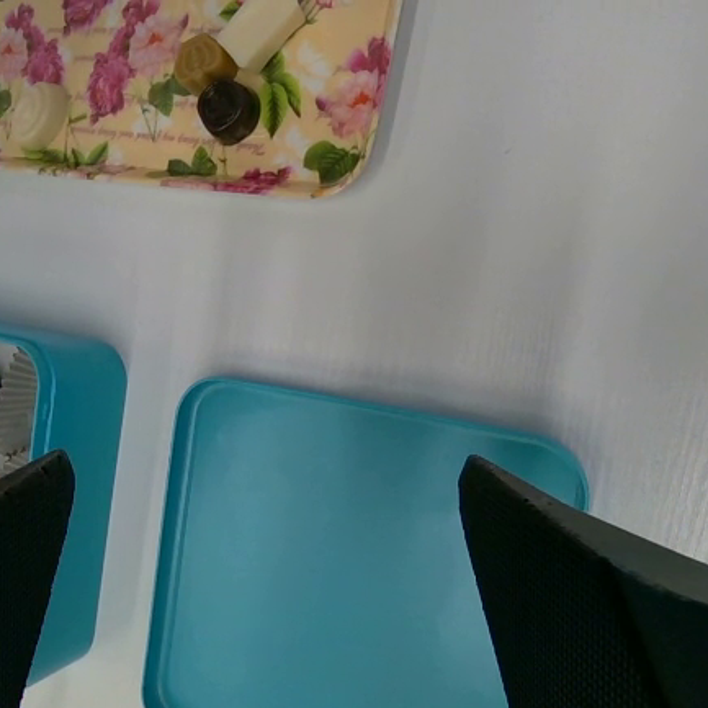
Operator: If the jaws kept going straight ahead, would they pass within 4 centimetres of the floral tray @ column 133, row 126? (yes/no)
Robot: No
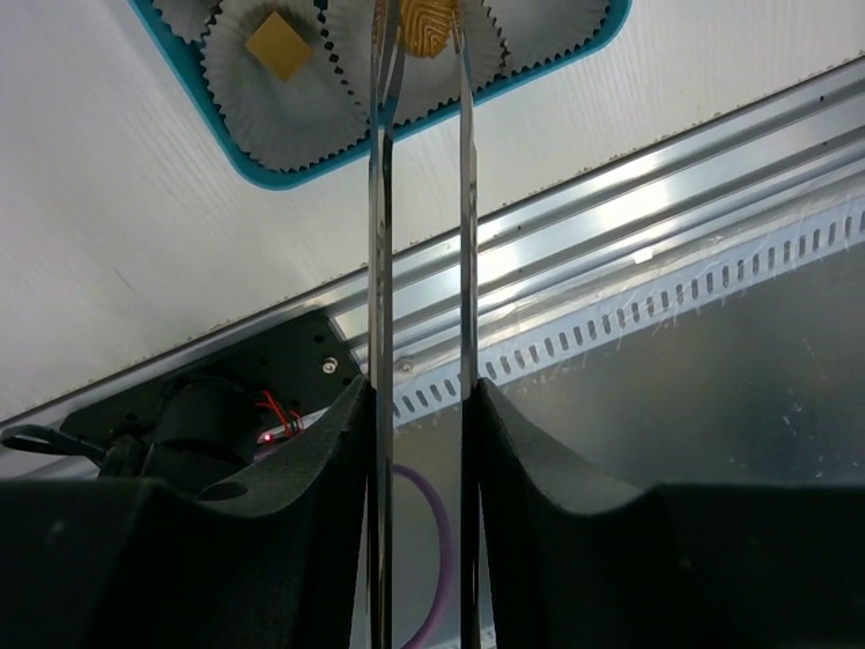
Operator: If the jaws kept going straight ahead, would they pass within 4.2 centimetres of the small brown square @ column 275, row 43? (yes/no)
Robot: No
